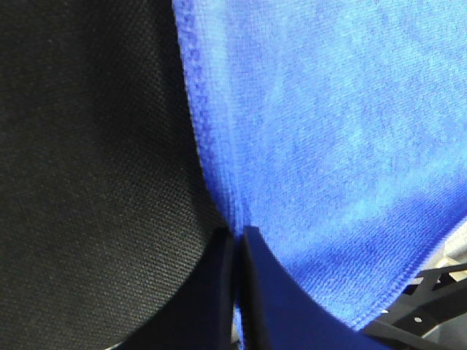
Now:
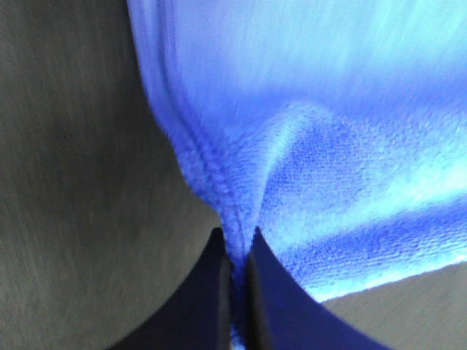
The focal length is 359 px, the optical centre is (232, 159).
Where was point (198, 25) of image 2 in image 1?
out of view
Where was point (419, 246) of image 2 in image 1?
out of view
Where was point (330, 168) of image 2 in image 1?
out of view
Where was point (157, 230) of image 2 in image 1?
out of view
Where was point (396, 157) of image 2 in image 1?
out of view
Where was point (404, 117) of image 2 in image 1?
out of view
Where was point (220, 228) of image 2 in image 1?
on the gripper
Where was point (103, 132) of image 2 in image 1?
out of view
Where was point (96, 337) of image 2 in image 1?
out of view
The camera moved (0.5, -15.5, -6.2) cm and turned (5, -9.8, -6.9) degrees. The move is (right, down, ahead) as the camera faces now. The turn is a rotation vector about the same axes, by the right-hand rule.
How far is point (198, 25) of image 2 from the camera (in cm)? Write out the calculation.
Match in image 1: out of view, so can't triangulate
Estimated depth ≈ 13.3 cm
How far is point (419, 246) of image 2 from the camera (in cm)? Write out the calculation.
Match in image 1: out of view, so can't triangulate
Estimated depth ≈ 18.5 cm
